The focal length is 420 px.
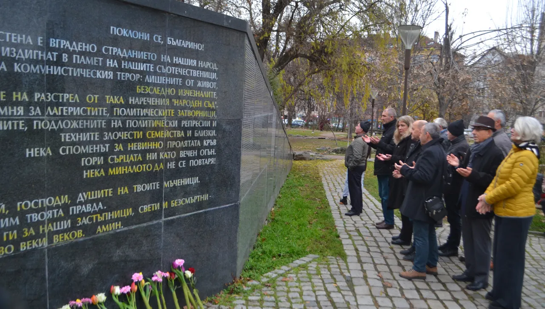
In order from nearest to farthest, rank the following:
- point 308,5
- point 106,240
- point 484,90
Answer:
point 106,240 < point 308,5 < point 484,90

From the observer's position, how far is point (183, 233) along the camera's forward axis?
12.3 ft

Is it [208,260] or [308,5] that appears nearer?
[208,260]

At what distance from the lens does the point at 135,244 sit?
333 centimetres

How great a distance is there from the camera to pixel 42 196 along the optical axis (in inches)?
107

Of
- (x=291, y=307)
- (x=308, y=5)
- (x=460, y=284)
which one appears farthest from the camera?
(x=308, y=5)

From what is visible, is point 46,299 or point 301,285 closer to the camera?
point 46,299

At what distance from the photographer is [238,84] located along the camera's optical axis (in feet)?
13.5

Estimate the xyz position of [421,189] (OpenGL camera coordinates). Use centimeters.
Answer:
(170, -40, -478)

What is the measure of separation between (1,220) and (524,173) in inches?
164

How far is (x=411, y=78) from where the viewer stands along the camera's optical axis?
1930 centimetres

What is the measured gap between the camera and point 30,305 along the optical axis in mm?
2693

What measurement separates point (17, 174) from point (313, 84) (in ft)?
53.5

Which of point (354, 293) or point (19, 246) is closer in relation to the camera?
point (19, 246)

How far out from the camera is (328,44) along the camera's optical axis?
42.6ft

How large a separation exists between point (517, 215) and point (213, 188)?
2.87 metres

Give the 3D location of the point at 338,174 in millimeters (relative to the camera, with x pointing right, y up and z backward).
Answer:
(2379, -727, -15016)

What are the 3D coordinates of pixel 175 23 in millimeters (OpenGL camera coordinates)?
(-806, 1093, -3477)

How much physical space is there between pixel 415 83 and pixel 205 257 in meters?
15.4

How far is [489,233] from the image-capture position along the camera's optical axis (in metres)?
4.63

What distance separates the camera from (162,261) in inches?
140

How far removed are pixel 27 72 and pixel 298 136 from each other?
4053cm

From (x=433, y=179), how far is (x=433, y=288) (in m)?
1.20
